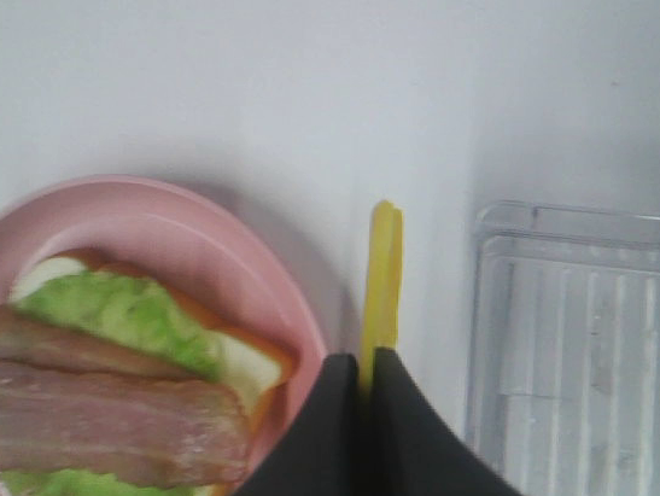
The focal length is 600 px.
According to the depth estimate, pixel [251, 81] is 0.285 meters from the camera.
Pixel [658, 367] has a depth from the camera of 0.241 meters.
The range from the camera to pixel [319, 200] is 0.276 meters.
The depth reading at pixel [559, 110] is 0.254 meters.
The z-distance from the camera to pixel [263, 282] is 0.268 meters.
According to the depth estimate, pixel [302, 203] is 0.277 meters from the camera.
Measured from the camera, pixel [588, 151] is 0.251 meters away.
